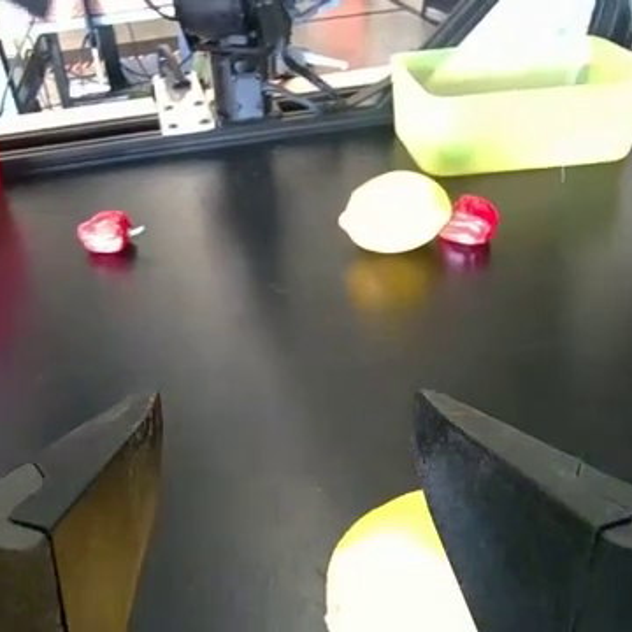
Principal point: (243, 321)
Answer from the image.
> What translation, in m, carries the fingertip point onto the yellow lemon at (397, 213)? Express it along the camera axes: x right, y up, z backward.
(0.089, 0.088, -0.253)
